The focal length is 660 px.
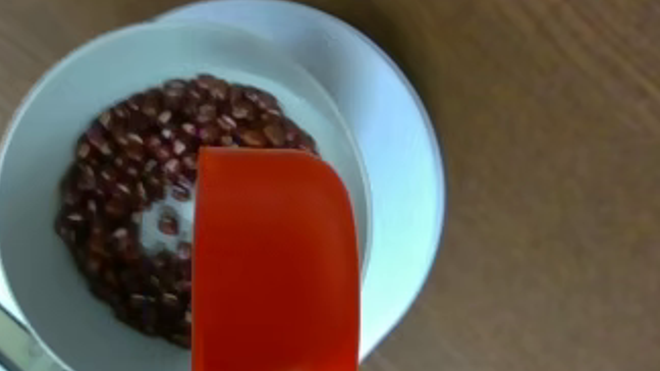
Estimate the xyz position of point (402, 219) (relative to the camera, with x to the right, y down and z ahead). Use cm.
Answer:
(2.4, 1.2, 24.2)

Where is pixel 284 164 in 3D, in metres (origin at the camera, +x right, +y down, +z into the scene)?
(-0.008, -0.004, 0.118)

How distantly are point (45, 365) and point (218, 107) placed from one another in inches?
5.49

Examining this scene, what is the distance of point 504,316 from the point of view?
281 mm

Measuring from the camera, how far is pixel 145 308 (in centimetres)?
22.9

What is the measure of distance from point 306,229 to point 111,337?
0.136m

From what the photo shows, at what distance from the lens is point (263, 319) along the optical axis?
4.07 inches

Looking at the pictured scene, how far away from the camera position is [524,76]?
0.908ft

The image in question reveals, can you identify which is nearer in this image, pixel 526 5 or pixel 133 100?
pixel 133 100

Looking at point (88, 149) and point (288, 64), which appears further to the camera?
point (88, 149)

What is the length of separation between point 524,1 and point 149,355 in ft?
0.636

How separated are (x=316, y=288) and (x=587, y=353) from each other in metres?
0.208

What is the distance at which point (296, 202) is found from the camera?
4.39 inches

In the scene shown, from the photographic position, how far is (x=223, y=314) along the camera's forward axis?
102 millimetres

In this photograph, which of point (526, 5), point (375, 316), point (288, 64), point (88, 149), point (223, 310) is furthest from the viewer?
point (526, 5)

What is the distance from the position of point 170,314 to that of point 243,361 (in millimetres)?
137

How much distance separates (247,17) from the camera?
239 mm

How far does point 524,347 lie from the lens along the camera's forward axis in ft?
0.923

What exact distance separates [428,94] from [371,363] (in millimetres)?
113

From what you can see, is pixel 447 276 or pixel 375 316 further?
pixel 447 276

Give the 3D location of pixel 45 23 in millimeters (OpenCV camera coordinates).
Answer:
(-124, -72, 278)

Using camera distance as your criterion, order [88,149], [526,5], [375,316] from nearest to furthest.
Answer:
1. [88,149]
2. [375,316]
3. [526,5]

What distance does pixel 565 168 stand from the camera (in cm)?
27.8
